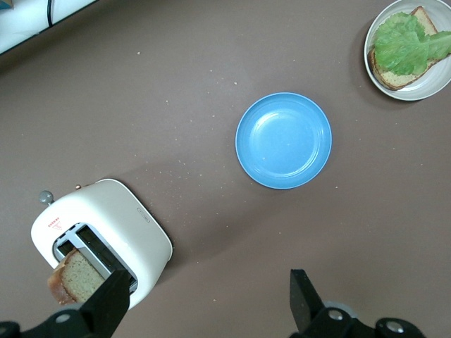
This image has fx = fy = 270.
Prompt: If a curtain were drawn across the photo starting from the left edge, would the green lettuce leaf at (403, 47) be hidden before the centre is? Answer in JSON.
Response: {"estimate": "no"}

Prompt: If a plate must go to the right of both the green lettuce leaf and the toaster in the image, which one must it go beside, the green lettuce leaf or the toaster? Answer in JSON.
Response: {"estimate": "the green lettuce leaf"}

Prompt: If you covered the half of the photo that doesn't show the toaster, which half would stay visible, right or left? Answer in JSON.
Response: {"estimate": "left"}

